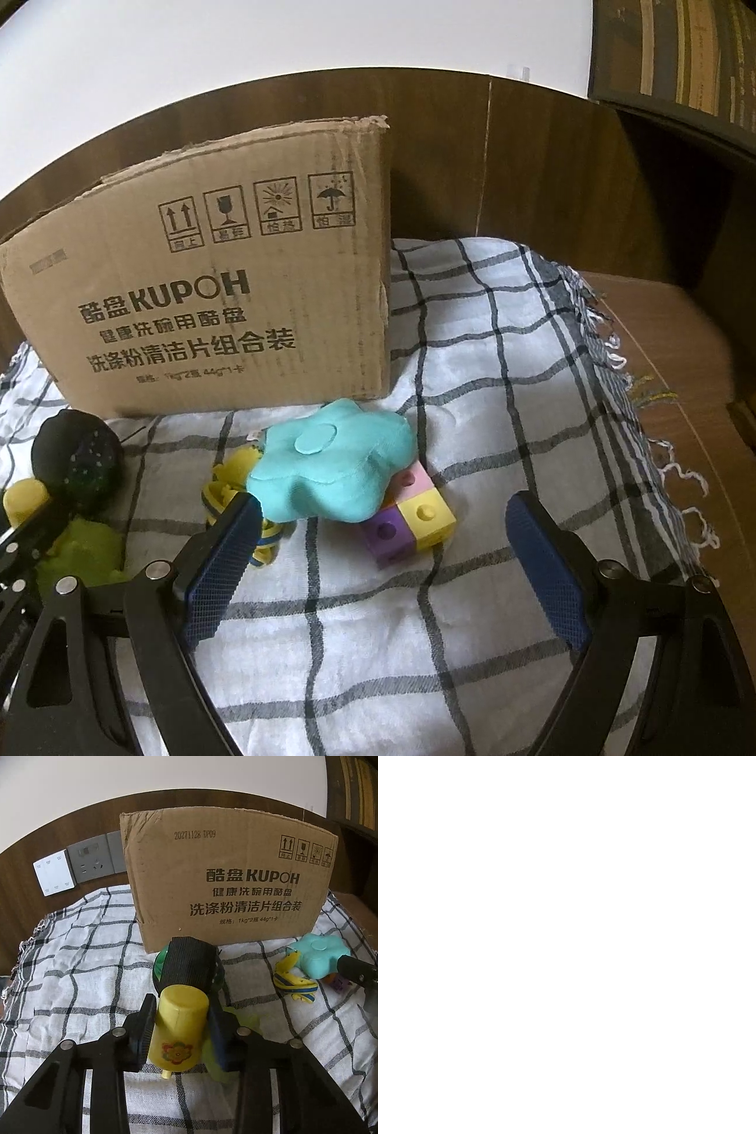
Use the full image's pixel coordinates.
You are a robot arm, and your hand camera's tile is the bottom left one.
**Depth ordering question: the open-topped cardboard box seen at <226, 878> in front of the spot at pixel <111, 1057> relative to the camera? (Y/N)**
N.

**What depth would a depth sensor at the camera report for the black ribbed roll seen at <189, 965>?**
12.6 cm.

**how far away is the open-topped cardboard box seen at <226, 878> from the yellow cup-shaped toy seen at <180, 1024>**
12.4 cm.

